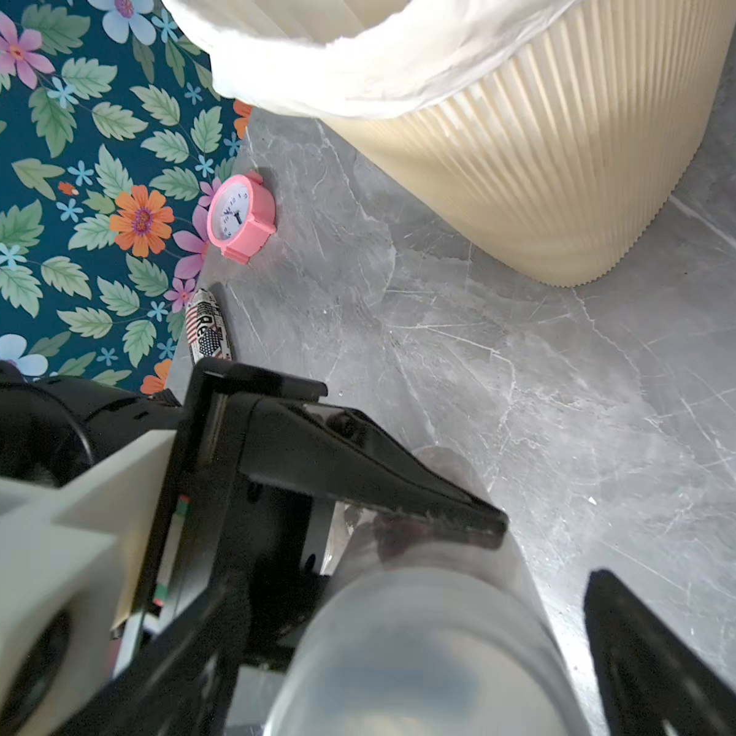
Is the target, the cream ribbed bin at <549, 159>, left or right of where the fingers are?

Right

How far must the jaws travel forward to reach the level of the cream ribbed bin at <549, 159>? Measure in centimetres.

14.8 centimetres

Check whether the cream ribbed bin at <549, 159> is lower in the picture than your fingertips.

No

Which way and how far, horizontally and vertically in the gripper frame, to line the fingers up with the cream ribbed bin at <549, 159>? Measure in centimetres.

Right by 6.6 centimetres, up by 7.9 centimetres

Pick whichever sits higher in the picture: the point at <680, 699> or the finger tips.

The finger tips

